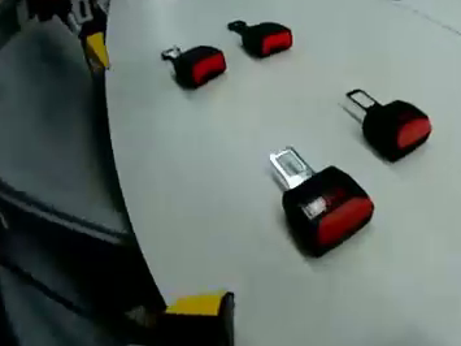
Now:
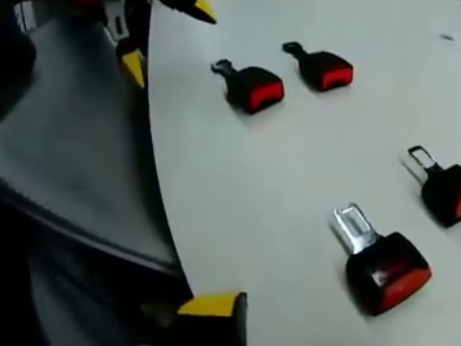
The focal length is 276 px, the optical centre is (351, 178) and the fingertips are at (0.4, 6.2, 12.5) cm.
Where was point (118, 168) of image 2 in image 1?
[78, 149]
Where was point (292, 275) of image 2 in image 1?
[230, 221]
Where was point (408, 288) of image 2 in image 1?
[347, 221]
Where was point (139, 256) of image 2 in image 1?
[97, 229]
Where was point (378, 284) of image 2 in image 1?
[310, 216]
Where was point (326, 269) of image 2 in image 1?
[264, 214]
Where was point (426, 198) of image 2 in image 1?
[367, 135]
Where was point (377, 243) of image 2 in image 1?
[312, 179]
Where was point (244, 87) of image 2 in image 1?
[188, 64]
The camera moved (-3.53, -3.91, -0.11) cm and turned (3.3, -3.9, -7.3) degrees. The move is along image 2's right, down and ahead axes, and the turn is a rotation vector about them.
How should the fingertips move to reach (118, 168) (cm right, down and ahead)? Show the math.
In image 1: (78, 149)
Lens distortion: too large to triangulate
Depth by eye ~ 20.8 cm
Right of the camera ~ -23.8 cm
Down from the camera ~ -1.0 cm
From the fingertips = (right, down, depth) - fingertips = (-23.8, -1.0, 20.8) - (0.4, 6.2, 12.5) = (-24.2, -7.2, 8.3) cm
Is that point where the fingertips would close? no
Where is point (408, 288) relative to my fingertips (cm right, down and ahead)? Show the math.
In image 1: (347, 221)
Lens distortion: too large to triangulate
Depth by eye ~ 17.5 cm
Right of the camera ~ 3.9 cm
Down from the camera ~ 7.5 cm
From the fingertips = (right, down, depth) - fingertips = (3.9, 7.5, 17.5) - (0.4, 6.2, 12.5) = (3.5, 1.3, 5.0) cm
Is that point where the fingertips would close? no
